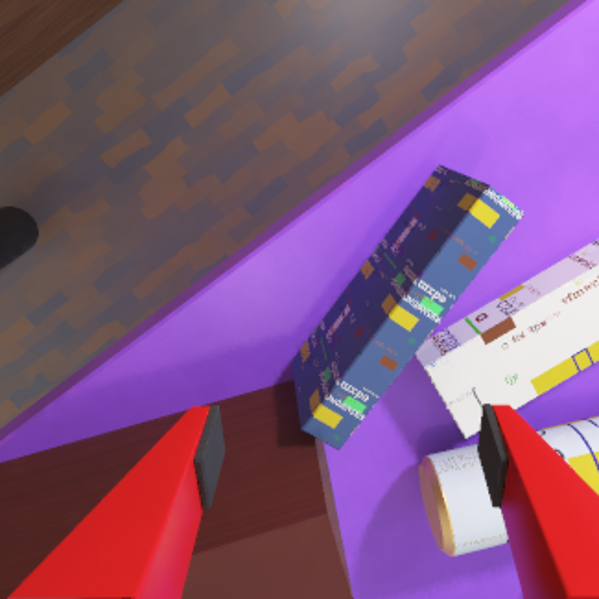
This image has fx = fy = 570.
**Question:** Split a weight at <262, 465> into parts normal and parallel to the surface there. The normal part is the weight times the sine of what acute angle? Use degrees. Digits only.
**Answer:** 0

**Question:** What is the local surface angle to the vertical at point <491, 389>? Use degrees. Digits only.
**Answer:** 90

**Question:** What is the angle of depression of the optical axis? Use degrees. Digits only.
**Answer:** 69

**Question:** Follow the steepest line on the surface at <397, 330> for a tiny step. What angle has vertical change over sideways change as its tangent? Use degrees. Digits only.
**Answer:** 0

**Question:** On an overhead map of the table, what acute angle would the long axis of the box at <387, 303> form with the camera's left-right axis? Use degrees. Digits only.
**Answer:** 55

